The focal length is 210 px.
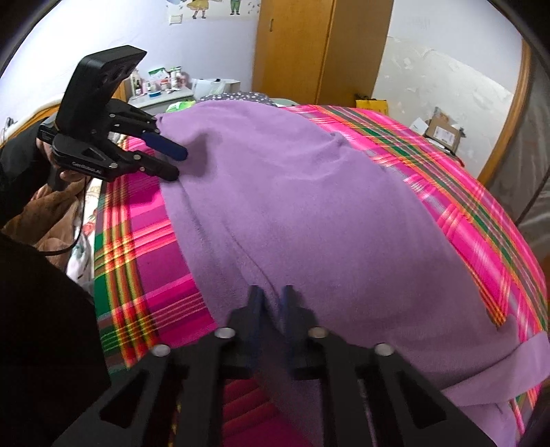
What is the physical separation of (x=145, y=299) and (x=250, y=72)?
6.393 ft

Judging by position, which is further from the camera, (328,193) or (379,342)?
(328,193)

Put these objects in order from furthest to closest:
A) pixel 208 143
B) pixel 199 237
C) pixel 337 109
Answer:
pixel 337 109
pixel 208 143
pixel 199 237

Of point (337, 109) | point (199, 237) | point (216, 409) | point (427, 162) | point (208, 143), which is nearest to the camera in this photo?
point (216, 409)

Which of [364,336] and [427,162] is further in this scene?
[427,162]

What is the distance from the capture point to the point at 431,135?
87.1 cm

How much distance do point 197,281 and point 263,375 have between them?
0.07 m

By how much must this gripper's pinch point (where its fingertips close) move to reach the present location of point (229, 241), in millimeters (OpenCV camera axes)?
(-32, -32, 15)

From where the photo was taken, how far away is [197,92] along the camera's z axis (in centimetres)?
119.2

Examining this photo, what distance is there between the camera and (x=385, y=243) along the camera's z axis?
0.490ft

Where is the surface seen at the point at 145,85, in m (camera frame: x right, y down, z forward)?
(-0.870, -1.015, 0.956)

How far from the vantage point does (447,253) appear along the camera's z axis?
146 mm

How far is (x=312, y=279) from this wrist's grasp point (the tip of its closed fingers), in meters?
0.03

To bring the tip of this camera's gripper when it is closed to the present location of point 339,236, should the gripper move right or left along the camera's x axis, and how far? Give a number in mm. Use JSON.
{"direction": "right", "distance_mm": 46}

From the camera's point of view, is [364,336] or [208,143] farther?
[208,143]

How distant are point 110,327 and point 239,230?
0.12m

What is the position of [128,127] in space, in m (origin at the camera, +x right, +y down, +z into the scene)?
(-0.163, -0.120, 0.171)

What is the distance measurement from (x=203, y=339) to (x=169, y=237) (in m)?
0.11

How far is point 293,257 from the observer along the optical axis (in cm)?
14.1

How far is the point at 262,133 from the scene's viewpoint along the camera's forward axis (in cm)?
24.9

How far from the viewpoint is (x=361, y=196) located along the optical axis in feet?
0.57

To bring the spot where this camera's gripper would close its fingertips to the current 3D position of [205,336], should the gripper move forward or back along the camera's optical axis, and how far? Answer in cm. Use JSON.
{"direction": "back", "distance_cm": 5.7}

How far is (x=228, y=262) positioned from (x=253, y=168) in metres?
0.11

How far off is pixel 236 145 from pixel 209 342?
21.7 cm

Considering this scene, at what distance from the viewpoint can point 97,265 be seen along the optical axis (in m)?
0.13

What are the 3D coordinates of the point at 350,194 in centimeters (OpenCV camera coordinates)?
(6.7, -3.6, 17.6)

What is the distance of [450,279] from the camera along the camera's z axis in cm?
13.3
